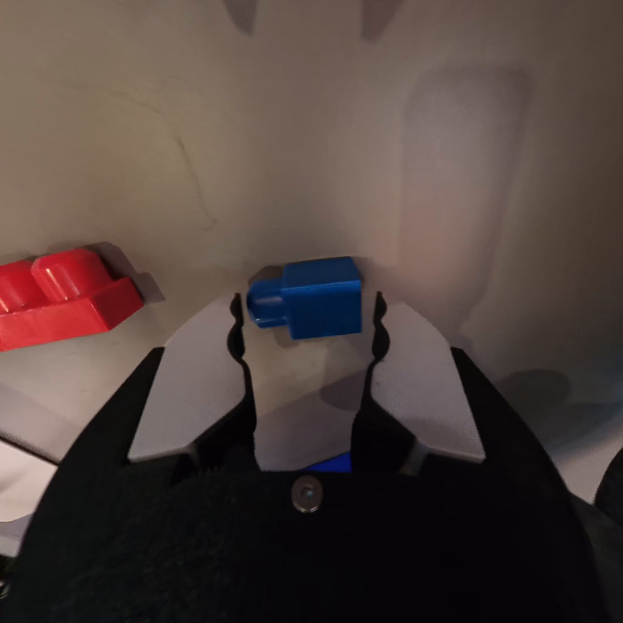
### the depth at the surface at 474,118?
115 millimeters.

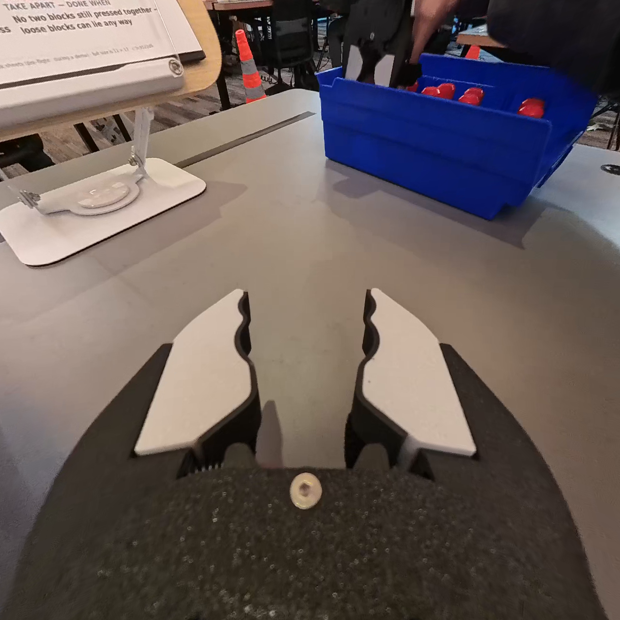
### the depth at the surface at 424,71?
419 millimeters.

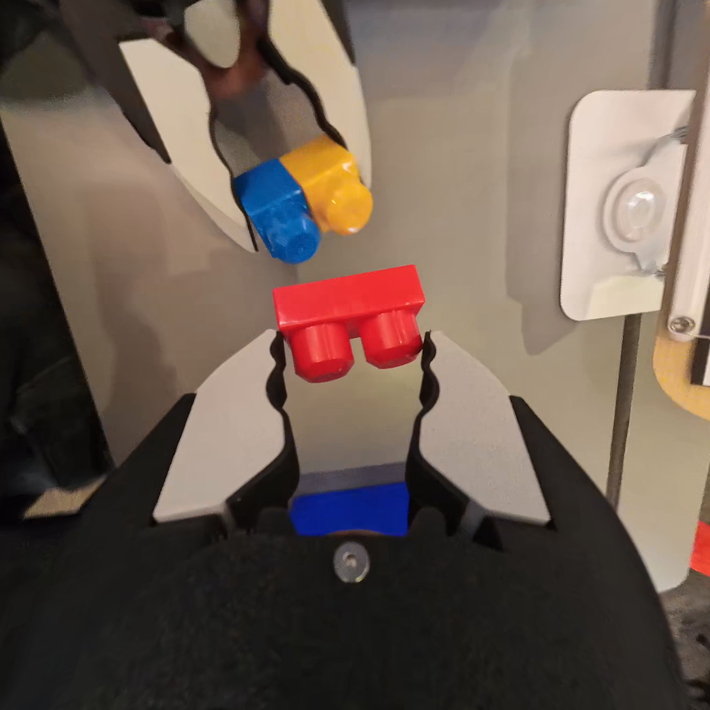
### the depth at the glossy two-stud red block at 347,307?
124 millimeters.

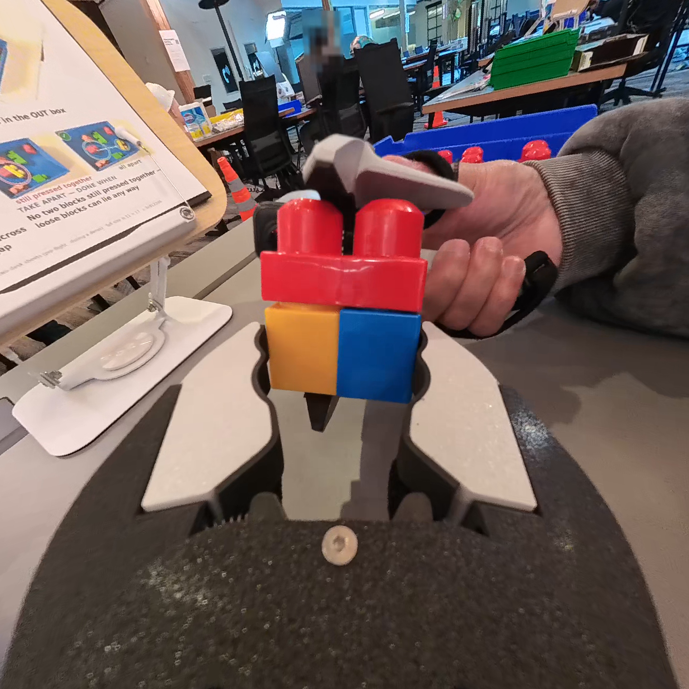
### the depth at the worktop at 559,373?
214 millimeters.

